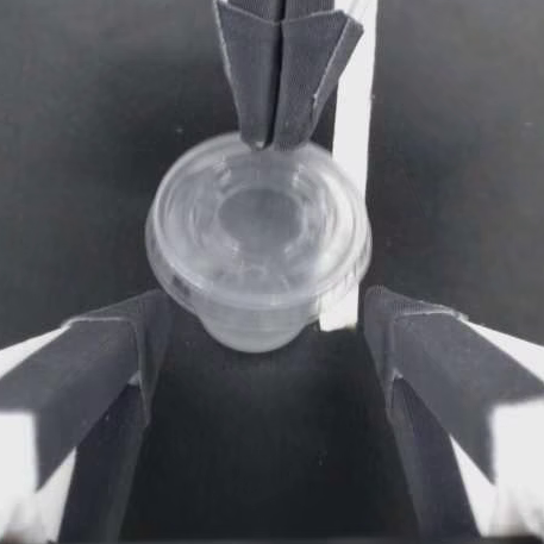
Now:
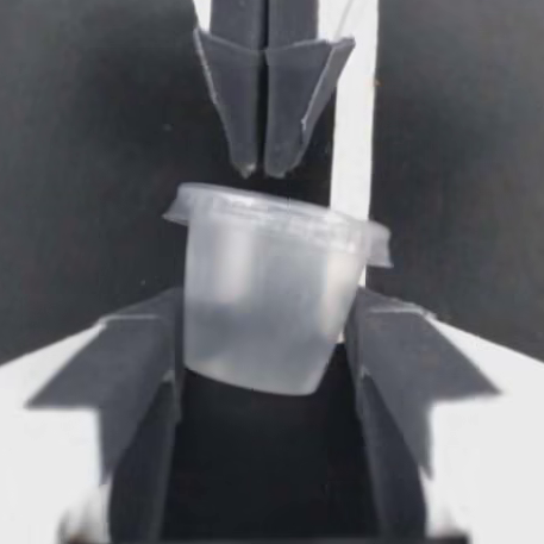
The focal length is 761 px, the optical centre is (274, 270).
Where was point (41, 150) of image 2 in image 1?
[60, 147]
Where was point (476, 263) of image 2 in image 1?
[462, 264]
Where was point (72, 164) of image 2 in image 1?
[89, 161]
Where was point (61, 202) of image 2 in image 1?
[77, 195]
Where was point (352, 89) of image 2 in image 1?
[351, 103]
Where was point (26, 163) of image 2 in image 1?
[46, 159]
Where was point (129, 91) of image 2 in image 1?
[144, 97]
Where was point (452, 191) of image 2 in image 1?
[441, 198]
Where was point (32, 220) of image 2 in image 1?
[50, 211]
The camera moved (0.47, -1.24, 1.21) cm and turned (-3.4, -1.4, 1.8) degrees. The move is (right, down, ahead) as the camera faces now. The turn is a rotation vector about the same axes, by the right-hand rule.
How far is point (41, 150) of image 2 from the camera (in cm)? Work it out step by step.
Match in image 1: (60, 147)
Lens distortion: small
Corrected for the turn = (60, 147) rotated by (3.4, 1.4, -1.8) degrees = (73, 108)
Parallax in y = 108 − 150 = -42 px
Pixels from centre = 108 − 270 = -162 px
Depth = (focal length × move down − pixels from centre × move ahead) ÷ parallax = (761 × (-1.24) − (-162) × 1.21) ÷ (-42) = (-943.64 − (-196.02)) ÷ (-42) = -747.62 ÷ (-42) = 17.8 cm
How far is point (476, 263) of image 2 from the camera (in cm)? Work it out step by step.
Match in image 1: (462, 264)
Lens distortion: small
Corrected for the turn = (462, 264) rotated by (3.4, 1.4, -1.8) degrees = (481, 212)
Parallax in y = 212 − 263 = -51 px
Pixels from centre = 212 − 270 = -58 px
Depth = (focal length × move down − pixels from centre × move ahead) ÷ parallax = (761 × (-1.24) − (-58) × 1.21) ÷ (-51) = (-943.64 − (-70.18)) ÷ (-51) = -873.46 ÷ (-51) = 17.1 cm
